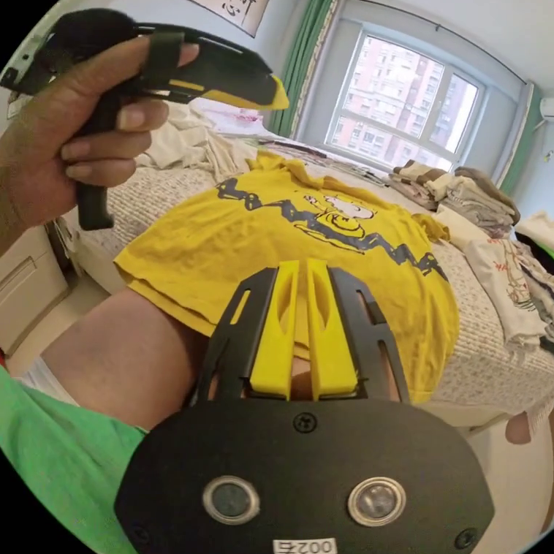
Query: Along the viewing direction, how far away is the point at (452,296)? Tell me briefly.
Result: Seen from the camera, the point at (452,296) lies at a depth of 302 millimetres.
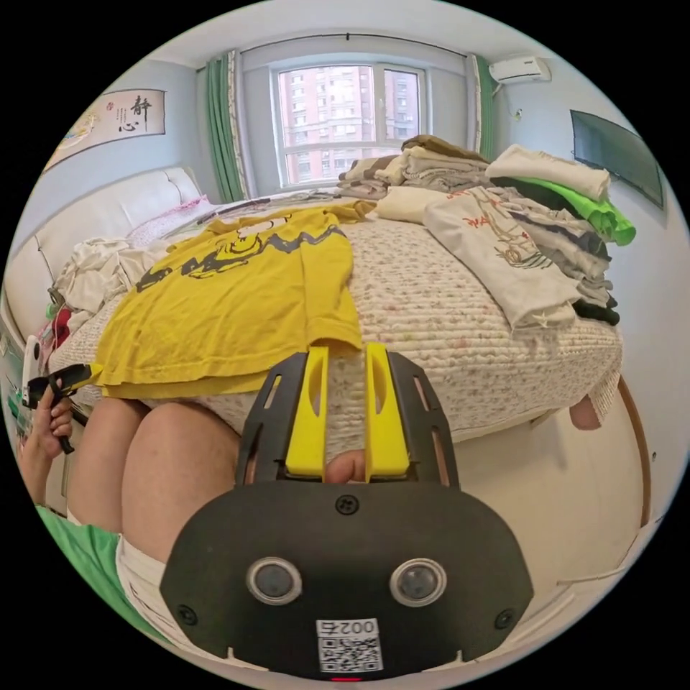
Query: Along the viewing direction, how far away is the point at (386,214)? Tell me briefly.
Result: Seen from the camera, the point at (386,214) lies at a depth of 518 millimetres.
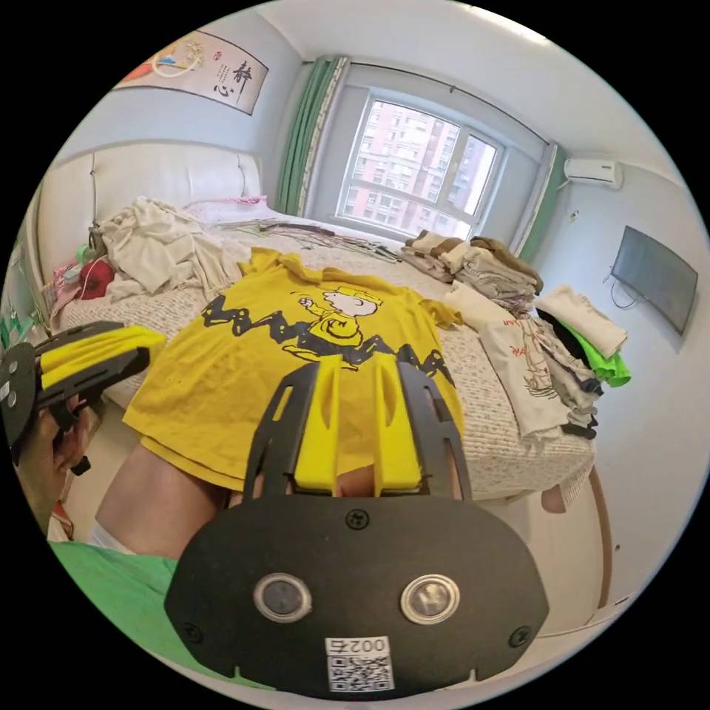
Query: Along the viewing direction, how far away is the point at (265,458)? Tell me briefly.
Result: Seen from the camera, the point at (265,458) lies at a depth of 64 millimetres.
